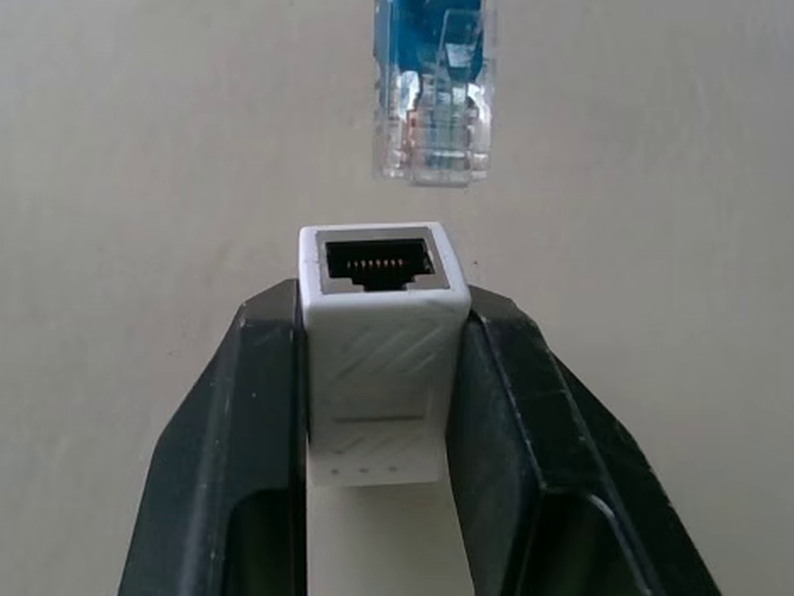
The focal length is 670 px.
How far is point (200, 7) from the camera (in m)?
0.147
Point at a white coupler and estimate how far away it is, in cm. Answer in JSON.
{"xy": [383, 351], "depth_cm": 8.3}
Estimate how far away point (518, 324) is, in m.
0.079
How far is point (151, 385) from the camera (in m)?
0.109
